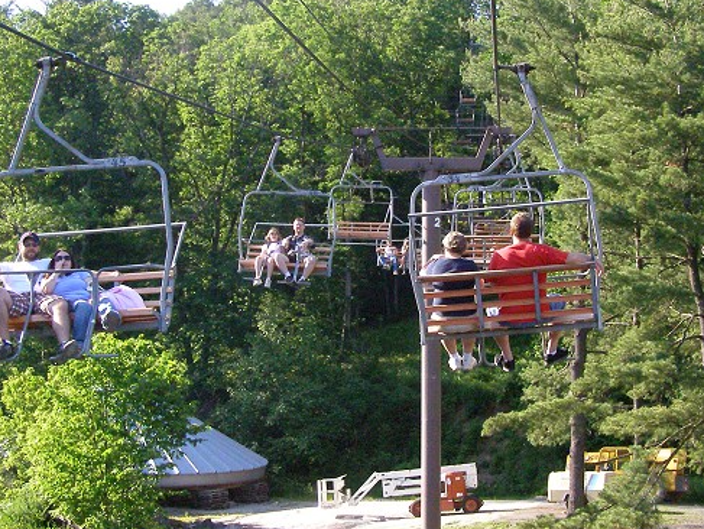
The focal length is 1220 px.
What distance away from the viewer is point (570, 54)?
29040 mm

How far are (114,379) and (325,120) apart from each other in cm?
2209

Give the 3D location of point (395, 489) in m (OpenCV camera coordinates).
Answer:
(1.24, 6.40, 34.95)

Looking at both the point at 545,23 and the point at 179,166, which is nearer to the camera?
the point at 545,23

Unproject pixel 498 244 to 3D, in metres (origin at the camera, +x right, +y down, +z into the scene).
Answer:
(2.40, -0.32, 20.04)

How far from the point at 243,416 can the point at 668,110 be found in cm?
2135

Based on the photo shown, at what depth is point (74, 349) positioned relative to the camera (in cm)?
1149

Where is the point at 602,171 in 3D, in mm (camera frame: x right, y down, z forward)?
(4154, -1549, 20199)

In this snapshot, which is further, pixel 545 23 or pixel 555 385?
pixel 545 23

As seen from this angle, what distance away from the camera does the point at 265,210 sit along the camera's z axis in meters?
41.7

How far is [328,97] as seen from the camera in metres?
43.5

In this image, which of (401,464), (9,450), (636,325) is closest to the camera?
(636,325)

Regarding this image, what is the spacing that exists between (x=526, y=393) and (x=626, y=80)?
22.0 feet

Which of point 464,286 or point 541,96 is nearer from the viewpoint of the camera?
point 464,286

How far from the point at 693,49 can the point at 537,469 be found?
19.2 meters

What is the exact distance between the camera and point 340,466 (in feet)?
128

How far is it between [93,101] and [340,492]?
1912 cm

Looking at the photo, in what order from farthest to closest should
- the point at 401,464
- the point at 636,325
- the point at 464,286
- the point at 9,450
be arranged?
the point at 401,464 → the point at 9,450 → the point at 636,325 → the point at 464,286

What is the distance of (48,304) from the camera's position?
1171 cm

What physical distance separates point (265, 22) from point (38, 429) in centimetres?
3075

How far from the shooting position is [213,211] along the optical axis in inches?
1720

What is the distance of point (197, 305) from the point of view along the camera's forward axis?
1667 inches

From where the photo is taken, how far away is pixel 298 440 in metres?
37.6
